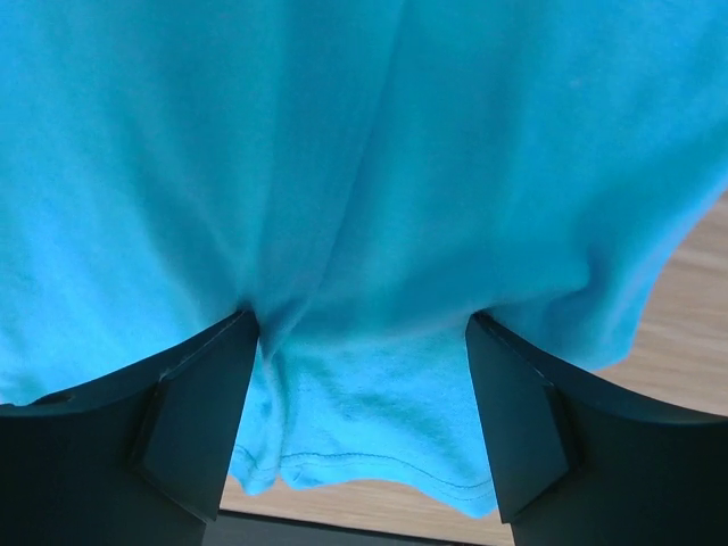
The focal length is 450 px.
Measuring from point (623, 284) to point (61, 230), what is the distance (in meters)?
0.169

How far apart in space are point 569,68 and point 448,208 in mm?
44

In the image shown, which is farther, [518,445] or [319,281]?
[319,281]

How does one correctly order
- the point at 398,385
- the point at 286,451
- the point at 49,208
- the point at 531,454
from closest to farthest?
the point at 531,454
the point at 49,208
the point at 398,385
the point at 286,451

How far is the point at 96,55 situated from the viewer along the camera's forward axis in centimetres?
10.4

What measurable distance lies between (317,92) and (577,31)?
0.199 ft

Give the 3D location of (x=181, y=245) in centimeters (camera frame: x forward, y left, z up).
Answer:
(13.3, 5.5, 0.8)

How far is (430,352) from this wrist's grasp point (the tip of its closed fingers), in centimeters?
2.8

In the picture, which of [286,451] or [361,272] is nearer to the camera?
[361,272]

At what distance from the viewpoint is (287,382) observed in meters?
0.167

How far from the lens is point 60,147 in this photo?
0.117m

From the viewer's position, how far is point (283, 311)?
0.144 m

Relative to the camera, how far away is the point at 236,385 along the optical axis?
13.4 cm

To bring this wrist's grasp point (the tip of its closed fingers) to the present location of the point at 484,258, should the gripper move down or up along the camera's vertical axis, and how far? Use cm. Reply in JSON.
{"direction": "up", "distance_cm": 2.2}

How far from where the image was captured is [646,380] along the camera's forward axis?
16.7cm

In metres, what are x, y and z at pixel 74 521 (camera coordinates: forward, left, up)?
(0.066, 0.043, -0.037)

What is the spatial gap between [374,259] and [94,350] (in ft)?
0.355

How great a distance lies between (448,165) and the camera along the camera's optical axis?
117 mm

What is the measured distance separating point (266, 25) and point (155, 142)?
4.3 centimetres

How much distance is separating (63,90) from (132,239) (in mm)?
42

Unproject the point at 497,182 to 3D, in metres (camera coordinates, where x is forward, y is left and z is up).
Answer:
(0.120, -0.035, 0.024)

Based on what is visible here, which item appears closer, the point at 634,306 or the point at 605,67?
the point at 605,67

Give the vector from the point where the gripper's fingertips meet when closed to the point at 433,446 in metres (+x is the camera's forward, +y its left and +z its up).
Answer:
(0.032, -0.031, -0.053)

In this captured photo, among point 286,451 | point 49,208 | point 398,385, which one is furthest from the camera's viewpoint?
point 286,451

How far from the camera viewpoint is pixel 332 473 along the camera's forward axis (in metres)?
0.199

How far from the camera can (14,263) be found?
0.137 meters

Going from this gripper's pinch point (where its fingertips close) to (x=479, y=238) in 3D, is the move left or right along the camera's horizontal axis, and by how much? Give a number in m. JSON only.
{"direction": "right", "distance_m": 0.036}
